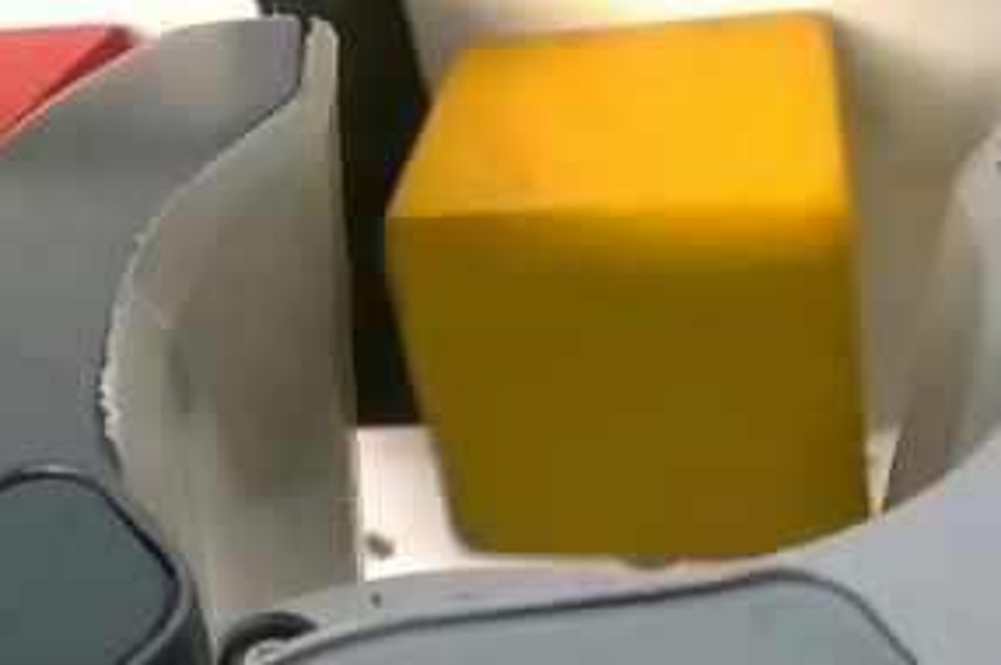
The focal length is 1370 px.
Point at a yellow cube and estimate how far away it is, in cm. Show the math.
Location: (621, 211)
Edge pixels: (401, 317), (851, 276)
Apparent span = √((851 - 401)² + (317 - 276)²) = 452 px
Actual span ≈ 3.9 cm
Depth = focal length · actual span / apparent span = 1370 · 3.9 / 452 = 11.8 cm
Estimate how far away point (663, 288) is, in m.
0.12
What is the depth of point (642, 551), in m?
0.13
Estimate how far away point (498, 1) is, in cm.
15.3
